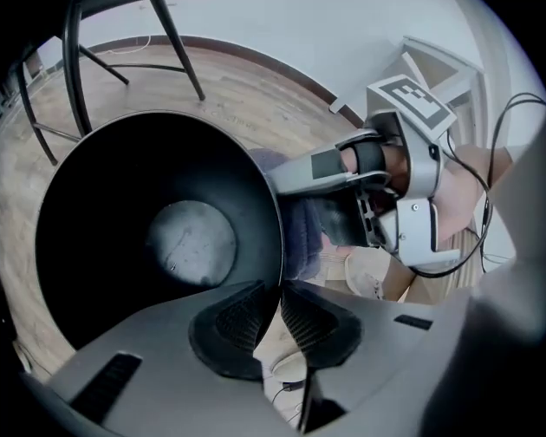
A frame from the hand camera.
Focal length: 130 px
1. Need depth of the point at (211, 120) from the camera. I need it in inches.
13.9 inches.
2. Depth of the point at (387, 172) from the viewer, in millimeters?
72 millimeters.
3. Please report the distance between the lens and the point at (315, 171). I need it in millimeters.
88 millimeters.
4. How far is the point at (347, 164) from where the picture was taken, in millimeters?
80 millimeters.
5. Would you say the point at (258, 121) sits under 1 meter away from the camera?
Yes.
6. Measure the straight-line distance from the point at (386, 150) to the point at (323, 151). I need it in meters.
0.047 meters.
